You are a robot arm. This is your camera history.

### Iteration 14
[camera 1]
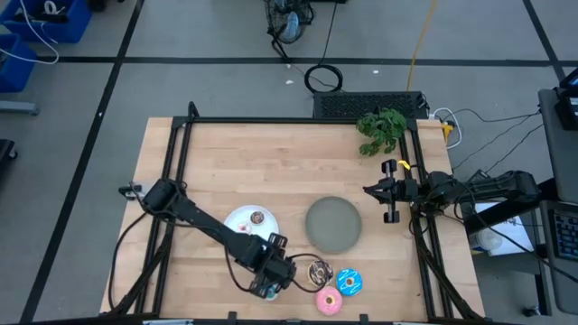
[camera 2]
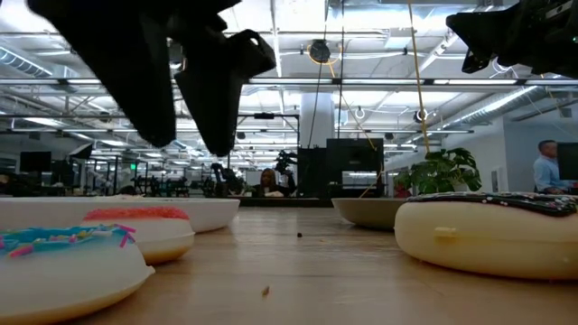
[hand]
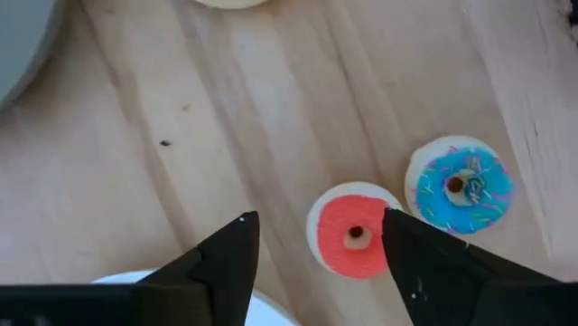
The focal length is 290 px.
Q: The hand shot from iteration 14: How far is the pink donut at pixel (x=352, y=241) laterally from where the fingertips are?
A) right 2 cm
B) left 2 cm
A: A)
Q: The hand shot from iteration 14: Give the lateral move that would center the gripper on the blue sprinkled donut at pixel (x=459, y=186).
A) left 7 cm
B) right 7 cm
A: B)

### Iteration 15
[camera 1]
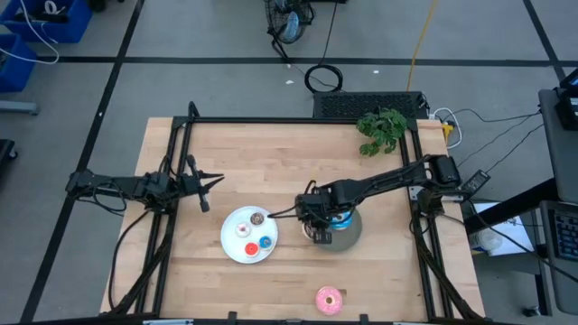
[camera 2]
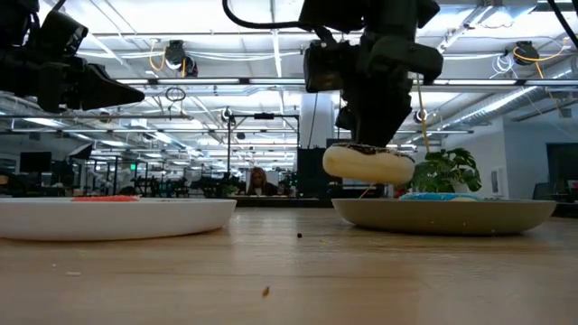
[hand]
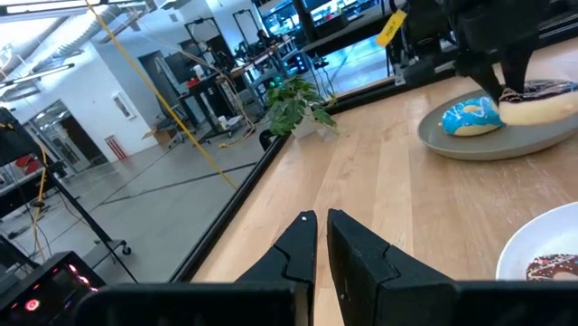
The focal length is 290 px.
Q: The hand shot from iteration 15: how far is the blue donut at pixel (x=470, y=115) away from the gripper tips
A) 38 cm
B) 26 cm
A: A)
